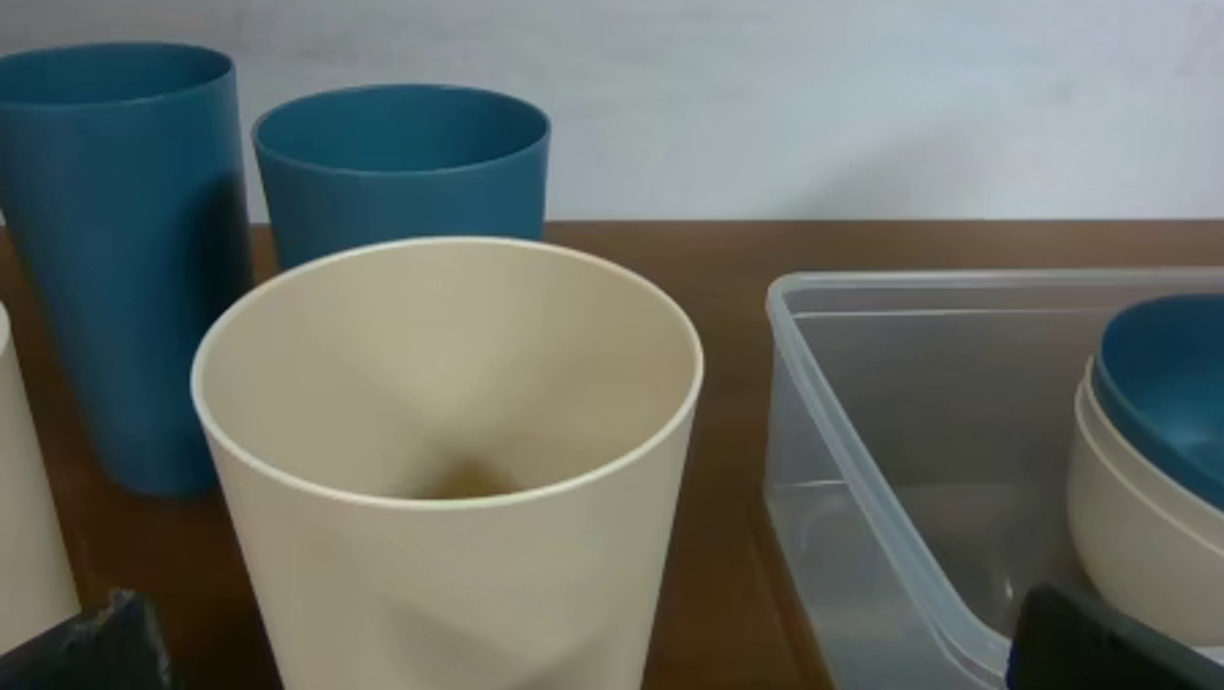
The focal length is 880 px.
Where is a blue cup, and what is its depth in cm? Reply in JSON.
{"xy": [104, 131], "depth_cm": 28.0}
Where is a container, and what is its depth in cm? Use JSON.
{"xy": [932, 359], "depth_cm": 35.8}
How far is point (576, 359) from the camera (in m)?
0.20
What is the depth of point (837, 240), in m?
0.64
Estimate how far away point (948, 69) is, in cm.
62.8
